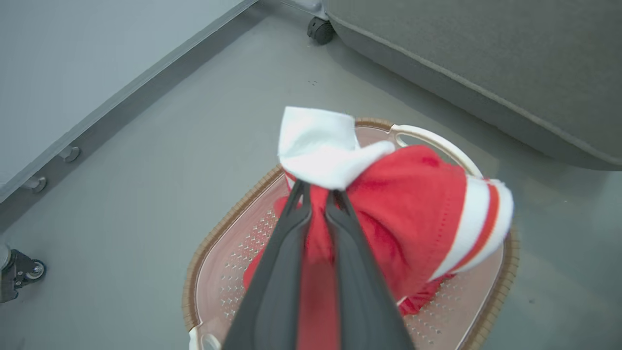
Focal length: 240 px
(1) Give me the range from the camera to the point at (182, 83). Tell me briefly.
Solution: Roughly 55.8 centimeters.
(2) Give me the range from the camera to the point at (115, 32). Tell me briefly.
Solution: Roughly 39.8 centimeters.
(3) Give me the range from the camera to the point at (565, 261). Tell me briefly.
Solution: Roughly 32.3 centimeters.
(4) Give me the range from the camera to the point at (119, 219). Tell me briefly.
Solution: Roughly 42.4 centimeters.
